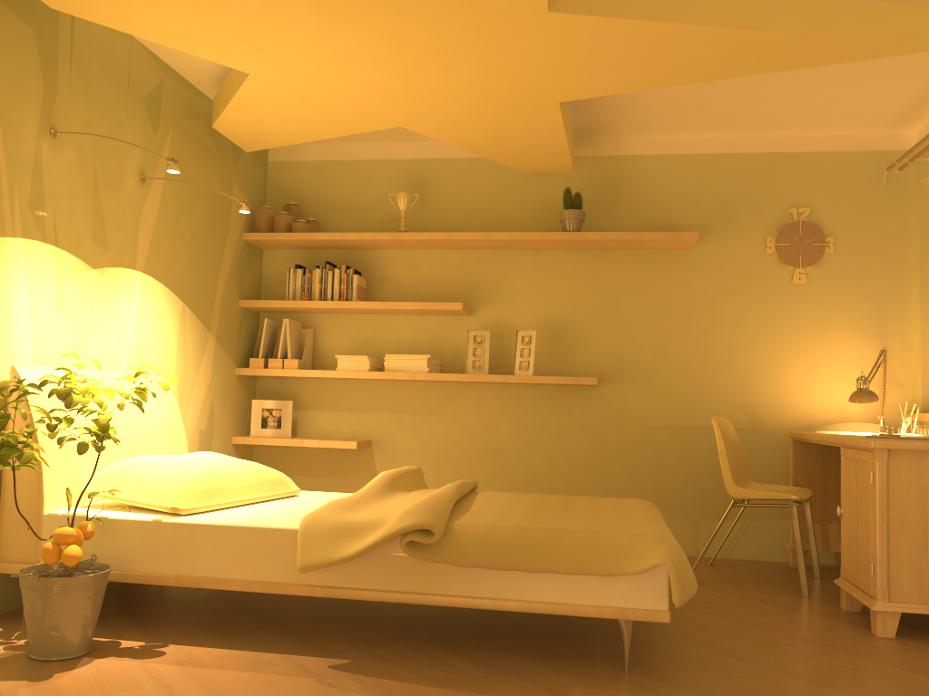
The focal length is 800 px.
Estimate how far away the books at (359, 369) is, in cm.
473.4
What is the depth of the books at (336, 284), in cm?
478.5
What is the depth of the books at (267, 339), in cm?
482.9
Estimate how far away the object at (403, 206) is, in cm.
477.3
